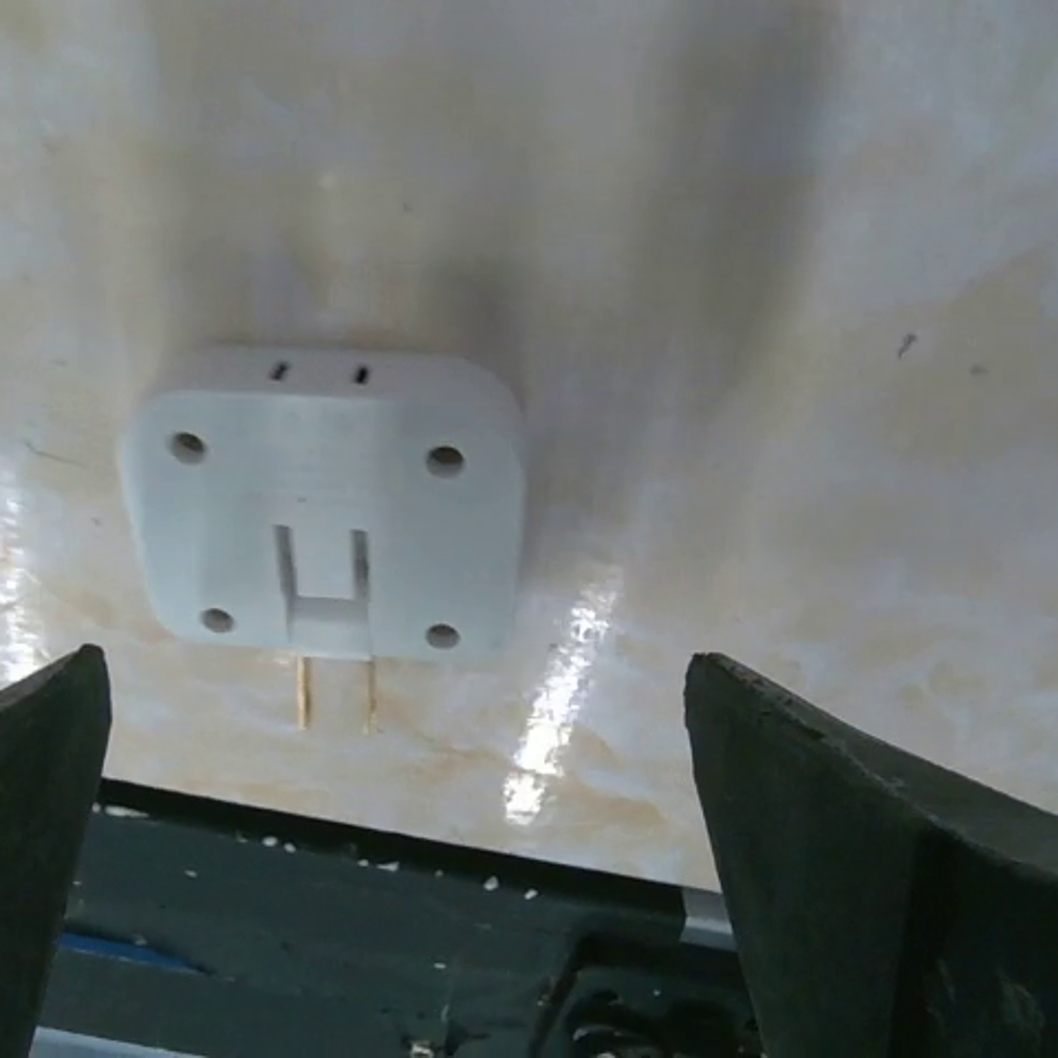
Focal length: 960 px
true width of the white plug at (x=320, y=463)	6 cm
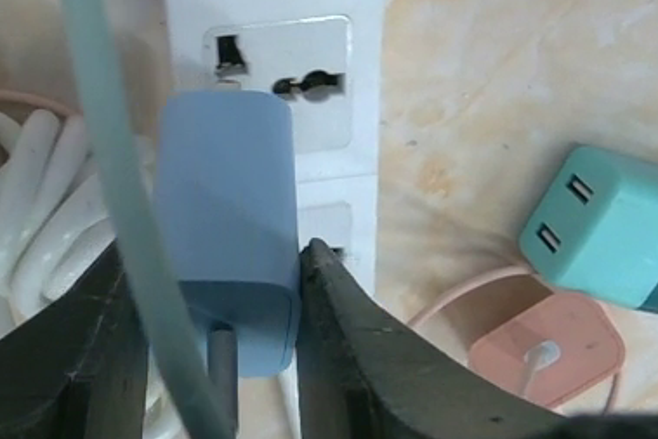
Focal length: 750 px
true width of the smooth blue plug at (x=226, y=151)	2 cm
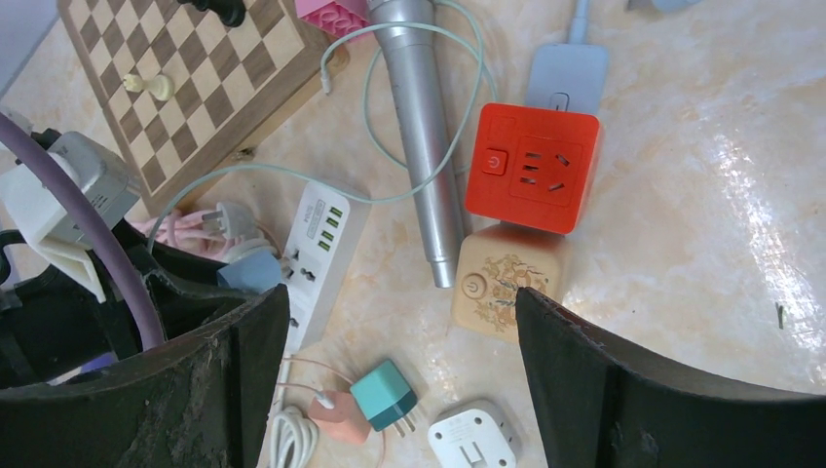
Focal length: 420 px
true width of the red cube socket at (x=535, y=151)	6 cm
